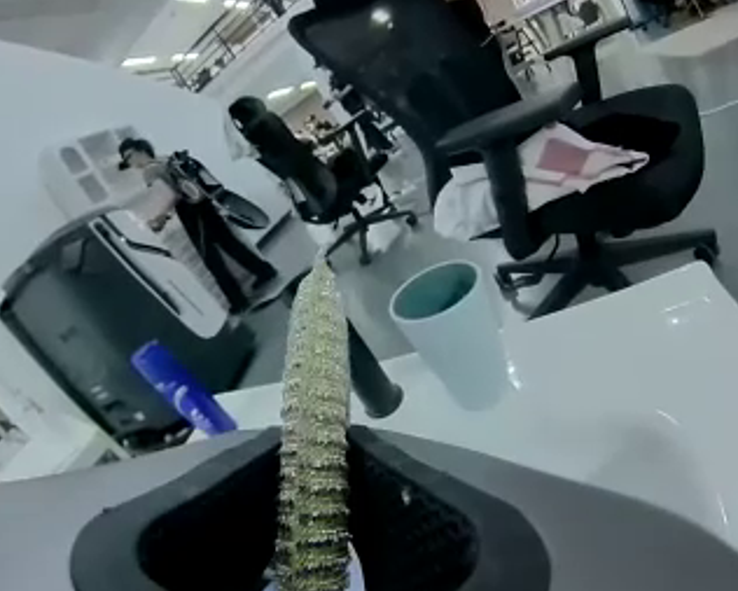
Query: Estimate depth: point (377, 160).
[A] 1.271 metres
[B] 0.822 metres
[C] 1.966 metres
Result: [C]
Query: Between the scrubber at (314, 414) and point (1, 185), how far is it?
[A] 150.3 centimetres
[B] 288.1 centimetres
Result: [B]
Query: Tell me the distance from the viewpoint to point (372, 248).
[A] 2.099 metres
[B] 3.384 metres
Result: [A]
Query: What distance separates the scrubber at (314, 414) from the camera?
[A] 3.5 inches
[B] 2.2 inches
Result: [A]
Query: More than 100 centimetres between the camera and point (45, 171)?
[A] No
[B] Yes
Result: [B]
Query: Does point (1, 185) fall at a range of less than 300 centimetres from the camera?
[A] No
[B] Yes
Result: [B]
